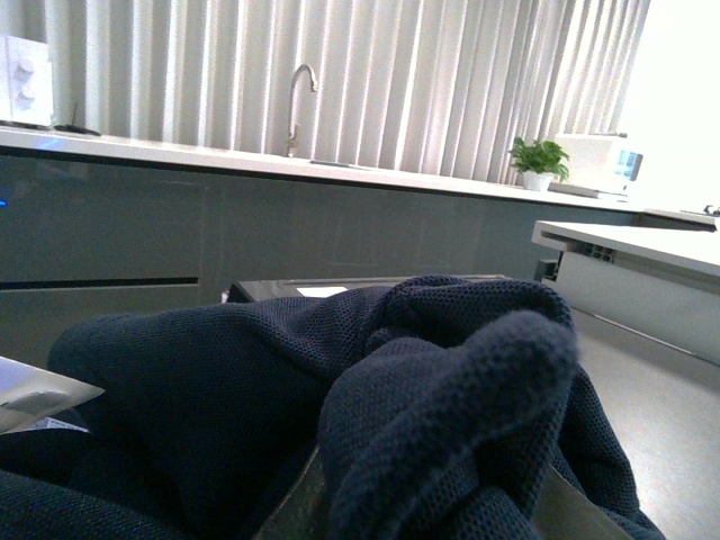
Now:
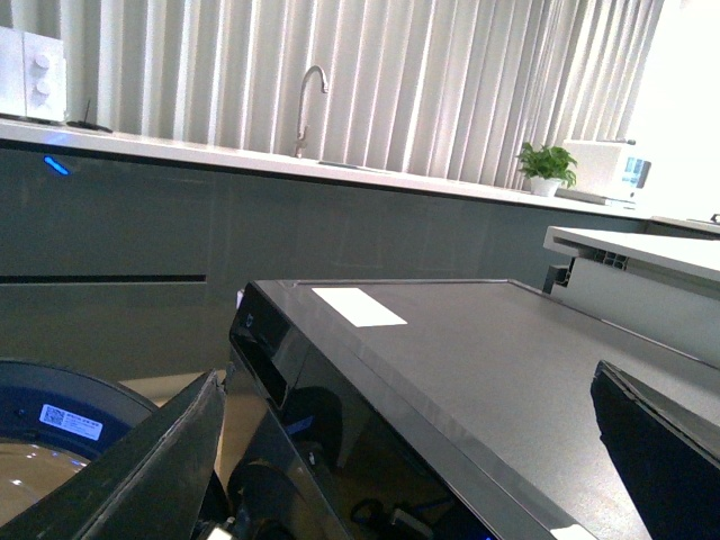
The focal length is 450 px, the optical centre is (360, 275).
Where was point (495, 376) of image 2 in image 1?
hidden
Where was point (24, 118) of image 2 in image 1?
[10, 123]
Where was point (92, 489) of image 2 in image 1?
on the gripper
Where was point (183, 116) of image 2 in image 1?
[173, 118]
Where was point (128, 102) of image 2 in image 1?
[117, 105]
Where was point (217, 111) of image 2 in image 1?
[207, 113]
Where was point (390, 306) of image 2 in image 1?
hidden
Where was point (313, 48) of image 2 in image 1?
[302, 48]
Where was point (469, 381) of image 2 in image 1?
hidden
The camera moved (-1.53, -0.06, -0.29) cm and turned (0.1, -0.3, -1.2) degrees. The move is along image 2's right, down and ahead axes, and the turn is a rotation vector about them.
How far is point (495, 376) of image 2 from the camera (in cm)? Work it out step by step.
Same point in image 1: hidden, so can't triangulate
Depth ≈ 43.5 cm
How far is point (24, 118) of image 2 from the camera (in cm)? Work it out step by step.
Same point in image 1: (10, 123)
Lens distortion: small
With the camera's turn undone = (10, 123) rotated by (-0.1, 0.3, 1.2) degrees = (17, 117)
Shift in x = 17 - 24 = -7 px, too small to triangulate
Depth ≈ 139.5 cm
